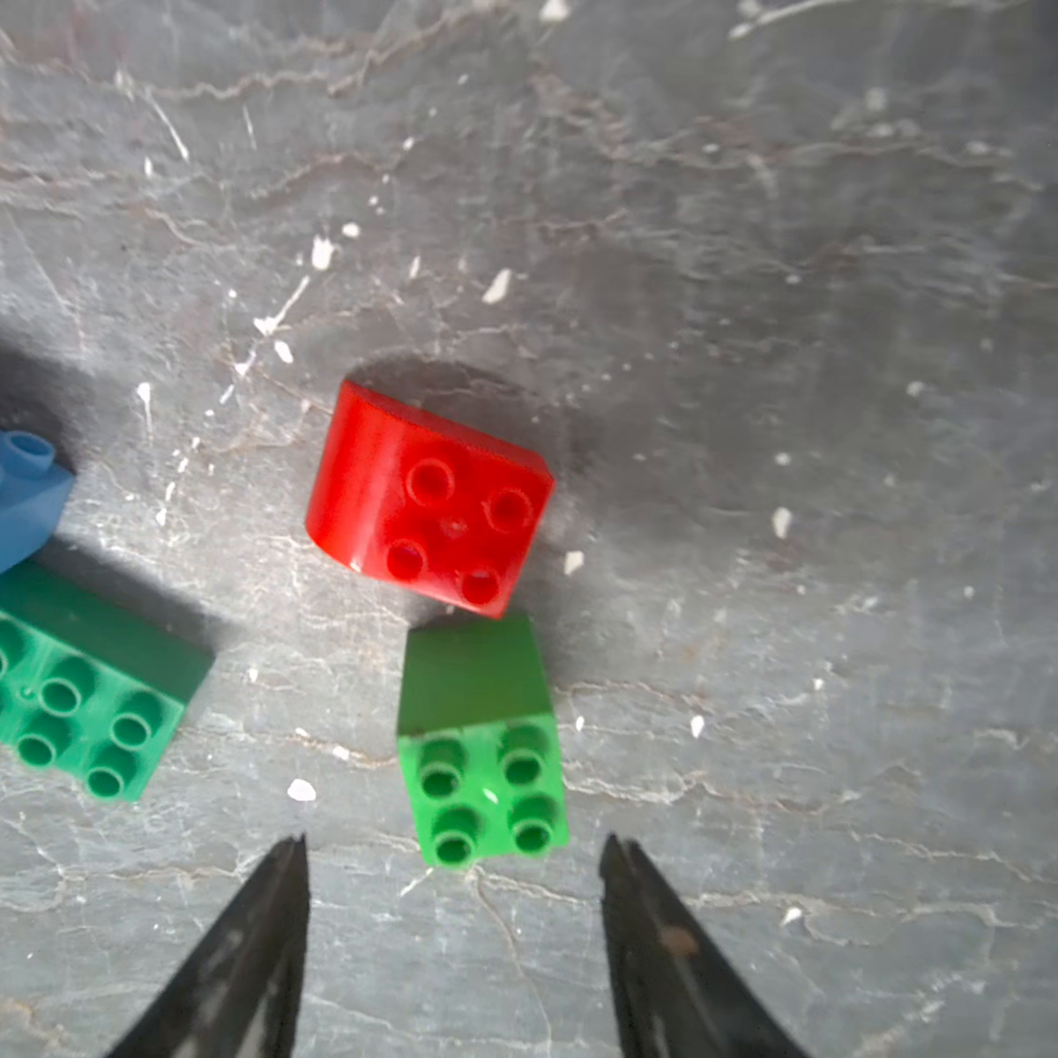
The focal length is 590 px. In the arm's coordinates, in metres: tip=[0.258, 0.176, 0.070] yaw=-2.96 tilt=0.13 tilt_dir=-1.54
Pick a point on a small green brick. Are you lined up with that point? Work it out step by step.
Small green brick: at (481, 760)
Where the gripper would land: (466, 768)
Gap right in the image ≈ 0.003 m
Gap up in the image ≈ -0.001 m
Image right, in the arm's axes = (cos(yaw), sin(yaw)) = (cos(-2.96), sin(-2.96)) = (-0.984, -0.181)
Image up, in the arm's axes = (-sin(yaw), cos(yaw)) = (0.181, -0.984)
Move = gap right × image right + gap up × image up = 0.003 × (-0.984, -0.181) + (-0.001) × (0.181, -0.984) = (-0.003, 0.000) m
Target = tip + move = (0.258, 0.176) + (-0.003, 0.000) = (0.255, 0.176) m
Distance to move = √((-0.003)² + 0.000²) = 0.003 m
Lined up (within 0.02 m)? 0.003 < 0.02, so yes
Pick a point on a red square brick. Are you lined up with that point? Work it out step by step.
Red square brick: at (432, 500)
Where the gripper would land: (466, 768)
Gap right in the image ≈ -0.008 m
Gap up in the image ≈ 0.046 m
Image right, in the arm's axes = (cos(yaw), sin(yaw)) = (cos(-2.96), sin(-2.96)) = (-0.984, -0.181)
Image up, in the arm's axes = (-sin(yaw), cos(yaw)) = (0.181, -0.984)
Move = gap right × image right + gap up × image up = -0.008 × (-0.984, -0.181) + 0.046 × (0.181, -0.984) = (0.016, -0.044) m
Target = tip + move = (0.258, 0.176) + (0.016, -0.044) = (0.274, 0.132) m
Distance to move = √(0.016² + (-0.044)²) = 0.047 m
Lined up (within 0.02 m)? 0.047 ≥ 0.02, so no
